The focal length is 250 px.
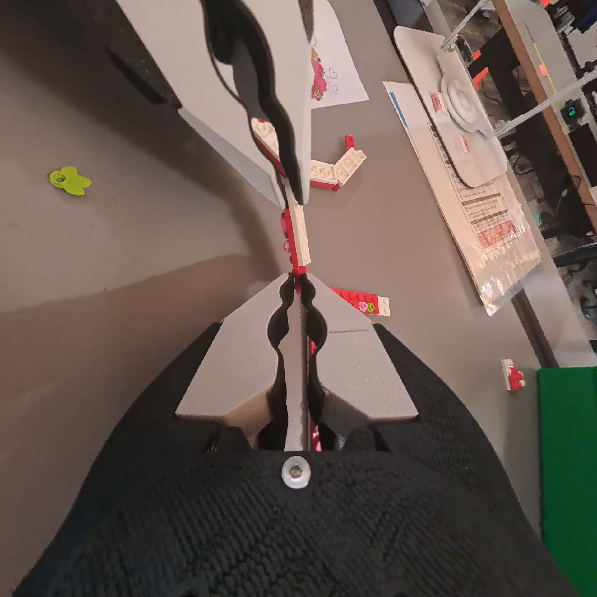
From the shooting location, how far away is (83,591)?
0.122 feet

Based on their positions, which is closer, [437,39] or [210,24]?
[210,24]

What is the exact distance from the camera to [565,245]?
7.161ft

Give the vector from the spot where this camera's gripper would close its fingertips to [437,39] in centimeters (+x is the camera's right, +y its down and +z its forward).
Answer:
(20.3, -36.3, 21.2)

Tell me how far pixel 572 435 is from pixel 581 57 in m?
7.427

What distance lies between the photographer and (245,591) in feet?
0.121

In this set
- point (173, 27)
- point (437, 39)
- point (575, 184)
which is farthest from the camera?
point (575, 184)

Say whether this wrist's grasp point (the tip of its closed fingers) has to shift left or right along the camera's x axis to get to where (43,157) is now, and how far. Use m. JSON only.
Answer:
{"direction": "left", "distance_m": 0.128}

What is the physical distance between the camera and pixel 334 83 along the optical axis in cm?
24.3

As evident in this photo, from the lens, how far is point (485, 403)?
255 millimetres

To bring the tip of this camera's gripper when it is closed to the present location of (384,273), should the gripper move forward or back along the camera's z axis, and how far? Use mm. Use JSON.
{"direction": "forward", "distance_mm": 71}

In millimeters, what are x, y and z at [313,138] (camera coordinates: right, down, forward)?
(13, -138, 216)

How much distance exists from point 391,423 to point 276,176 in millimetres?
116

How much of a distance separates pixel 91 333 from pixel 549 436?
1.424 ft

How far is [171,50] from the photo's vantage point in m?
0.090

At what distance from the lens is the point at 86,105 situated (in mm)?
140

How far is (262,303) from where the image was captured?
0.106 meters

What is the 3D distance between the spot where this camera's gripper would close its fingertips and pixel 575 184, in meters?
1.567

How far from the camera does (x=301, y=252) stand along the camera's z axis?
143 mm

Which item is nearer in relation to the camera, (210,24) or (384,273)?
(210,24)

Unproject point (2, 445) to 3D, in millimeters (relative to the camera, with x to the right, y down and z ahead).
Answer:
(-120, 59, 101)

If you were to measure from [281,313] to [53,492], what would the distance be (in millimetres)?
122

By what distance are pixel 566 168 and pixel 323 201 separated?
1560 mm

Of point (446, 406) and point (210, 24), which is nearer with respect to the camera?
point (446, 406)

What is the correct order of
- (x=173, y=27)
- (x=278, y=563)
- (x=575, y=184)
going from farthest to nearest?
(x=575, y=184) > (x=173, y=27) > (x=278, y=563)

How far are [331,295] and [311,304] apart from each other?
12mm

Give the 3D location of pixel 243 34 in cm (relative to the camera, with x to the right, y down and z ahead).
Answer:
(-2.3, -11.0, 10.4)
